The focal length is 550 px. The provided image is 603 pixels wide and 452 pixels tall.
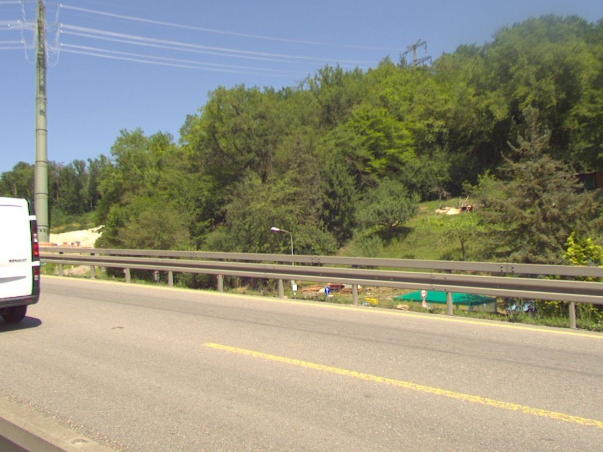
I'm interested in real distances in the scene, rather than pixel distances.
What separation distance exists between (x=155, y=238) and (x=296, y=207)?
1686cm

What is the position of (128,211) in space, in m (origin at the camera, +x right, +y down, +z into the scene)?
(-23.79, -1.96, 74.36)

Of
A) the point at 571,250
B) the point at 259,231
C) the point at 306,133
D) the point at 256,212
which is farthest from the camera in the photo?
the point at 306,133

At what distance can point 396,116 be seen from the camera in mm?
77027

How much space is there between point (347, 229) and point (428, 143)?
1894 centimetres

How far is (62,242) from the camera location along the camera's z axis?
7.04 m

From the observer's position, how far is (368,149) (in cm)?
7073

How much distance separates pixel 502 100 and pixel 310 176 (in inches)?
980

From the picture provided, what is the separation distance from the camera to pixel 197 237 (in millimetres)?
75332

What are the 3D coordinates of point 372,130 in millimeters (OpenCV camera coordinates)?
(9088, -12010, 71472)

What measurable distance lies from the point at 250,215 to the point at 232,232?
329cm

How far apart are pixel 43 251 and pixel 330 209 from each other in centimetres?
5553

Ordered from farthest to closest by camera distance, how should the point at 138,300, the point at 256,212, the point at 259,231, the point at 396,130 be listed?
1. the point at 396,130
2. the point at 256,212
3. the point at 259,231
4. the point at 138,300

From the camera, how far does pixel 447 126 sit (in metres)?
74.9

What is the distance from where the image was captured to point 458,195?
68871 millimetres

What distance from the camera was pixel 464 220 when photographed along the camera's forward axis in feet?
197

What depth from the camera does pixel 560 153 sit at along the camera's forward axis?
63.4 meters

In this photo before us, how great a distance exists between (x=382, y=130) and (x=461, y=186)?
41.7 feet

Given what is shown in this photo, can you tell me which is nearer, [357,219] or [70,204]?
[70,204]

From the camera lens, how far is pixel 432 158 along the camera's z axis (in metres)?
76.4

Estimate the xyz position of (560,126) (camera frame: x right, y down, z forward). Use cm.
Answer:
(3100, -1166, 6709)

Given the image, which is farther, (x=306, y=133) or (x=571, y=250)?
(x=306, y=133)

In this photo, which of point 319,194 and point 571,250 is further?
point 319,194
